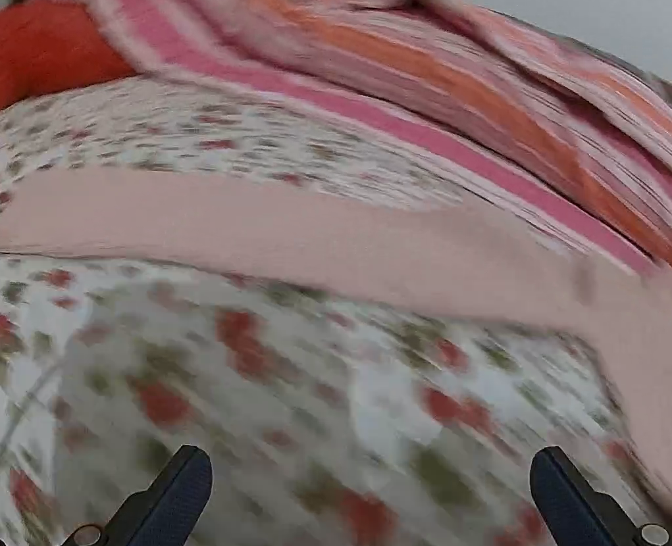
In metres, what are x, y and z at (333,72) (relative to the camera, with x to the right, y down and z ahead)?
(-0.008, -0.263, 0.483)

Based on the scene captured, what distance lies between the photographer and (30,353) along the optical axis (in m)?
0.123

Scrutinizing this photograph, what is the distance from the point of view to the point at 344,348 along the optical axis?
16.9 cm

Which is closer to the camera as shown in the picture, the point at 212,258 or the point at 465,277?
the point at 212,258

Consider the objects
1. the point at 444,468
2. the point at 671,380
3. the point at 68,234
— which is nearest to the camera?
the point at 444,468

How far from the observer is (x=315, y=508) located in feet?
0.372

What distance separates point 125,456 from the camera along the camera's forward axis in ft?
0.356

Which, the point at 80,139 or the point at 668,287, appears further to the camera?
the point at 668,287

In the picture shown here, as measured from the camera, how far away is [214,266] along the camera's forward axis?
186 mm

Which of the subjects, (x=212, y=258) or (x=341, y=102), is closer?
(x=212, y=258)

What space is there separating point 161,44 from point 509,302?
1.752 feet

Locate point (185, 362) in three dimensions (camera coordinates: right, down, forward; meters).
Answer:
(-0.057, 0.032, 0.143)

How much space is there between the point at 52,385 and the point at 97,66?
0.471m

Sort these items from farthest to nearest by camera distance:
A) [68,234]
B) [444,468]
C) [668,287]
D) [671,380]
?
[668,287], [671,380], [68,234], [444,468]

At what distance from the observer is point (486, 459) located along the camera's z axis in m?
0.142

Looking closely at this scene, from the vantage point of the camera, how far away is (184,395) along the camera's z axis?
0.434 feet

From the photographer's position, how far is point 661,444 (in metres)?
0.171

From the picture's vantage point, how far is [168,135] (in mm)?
296

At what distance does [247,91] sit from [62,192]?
285 mm

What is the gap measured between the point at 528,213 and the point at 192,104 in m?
0.363

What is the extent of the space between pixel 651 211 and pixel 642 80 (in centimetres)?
21.1

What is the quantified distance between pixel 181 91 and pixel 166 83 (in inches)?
1.92

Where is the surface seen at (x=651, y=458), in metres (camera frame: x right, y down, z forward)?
(0.180, 0.099, 0.160)
